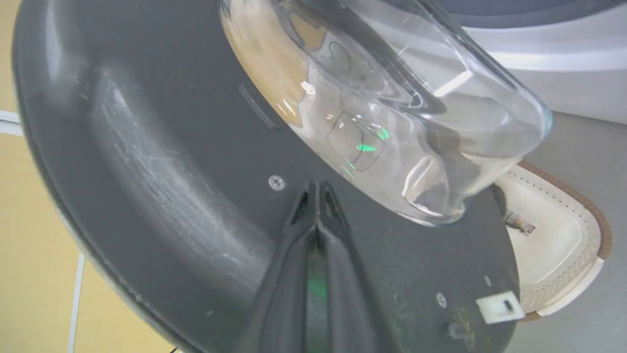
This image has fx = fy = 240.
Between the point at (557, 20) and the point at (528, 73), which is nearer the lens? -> point at (557, 20)
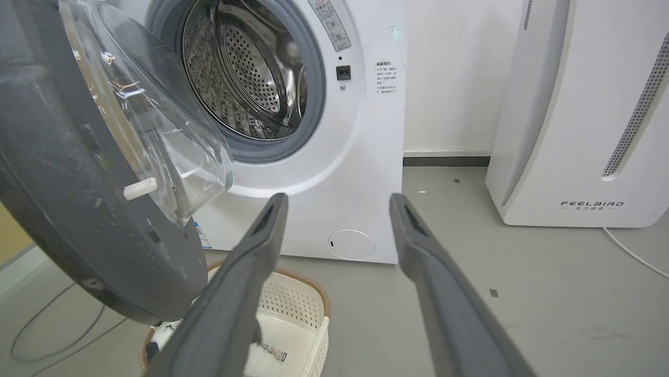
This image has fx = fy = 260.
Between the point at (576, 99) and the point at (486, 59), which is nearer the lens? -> point at (576, 99)
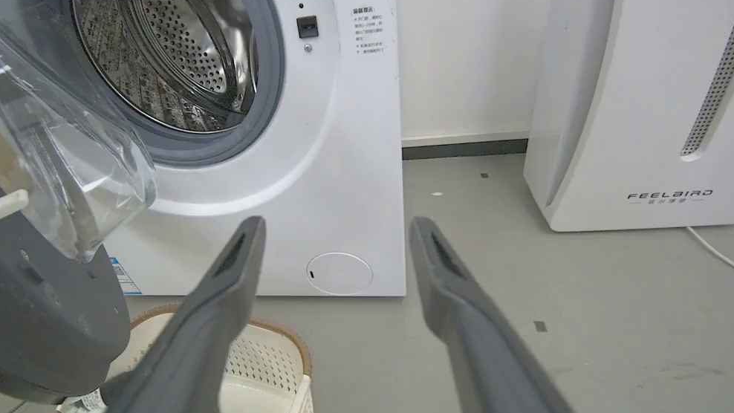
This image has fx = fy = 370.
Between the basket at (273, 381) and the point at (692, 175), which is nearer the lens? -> basket at (273, 381)
